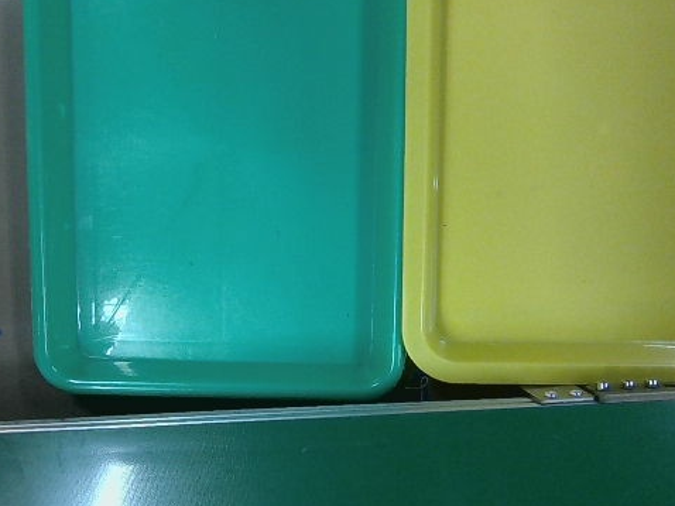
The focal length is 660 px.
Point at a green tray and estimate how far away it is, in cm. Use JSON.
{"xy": [216, 122], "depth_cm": 44.9}
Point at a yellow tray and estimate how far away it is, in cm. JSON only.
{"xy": [581, 197], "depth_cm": 44.0}
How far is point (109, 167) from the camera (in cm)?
45.5
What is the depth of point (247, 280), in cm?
46.0
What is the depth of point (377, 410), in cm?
39.8
